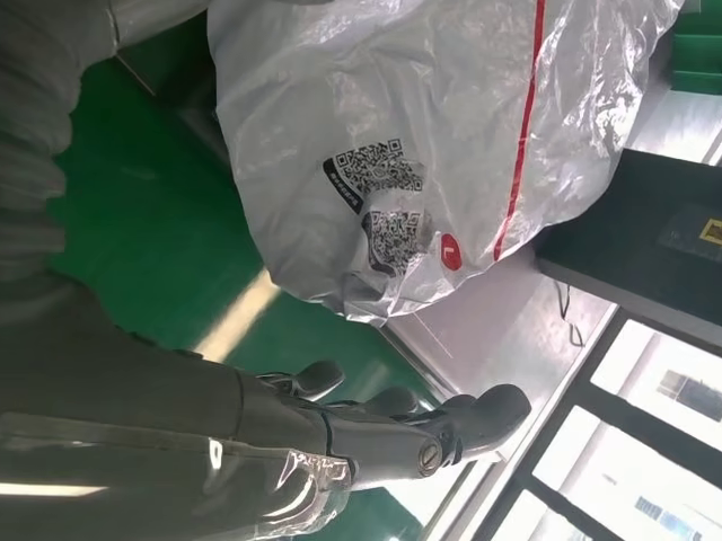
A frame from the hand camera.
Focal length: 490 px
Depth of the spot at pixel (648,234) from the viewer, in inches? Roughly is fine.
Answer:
13 inches
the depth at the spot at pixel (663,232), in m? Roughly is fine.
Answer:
0.33 metres
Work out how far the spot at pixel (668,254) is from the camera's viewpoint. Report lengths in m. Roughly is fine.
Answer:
0.32 metres
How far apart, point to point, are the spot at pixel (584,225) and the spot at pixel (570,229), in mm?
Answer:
11 millimetres
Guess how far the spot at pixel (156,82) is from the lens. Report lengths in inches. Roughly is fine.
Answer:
8 inches
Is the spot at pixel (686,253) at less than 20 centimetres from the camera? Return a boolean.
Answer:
False
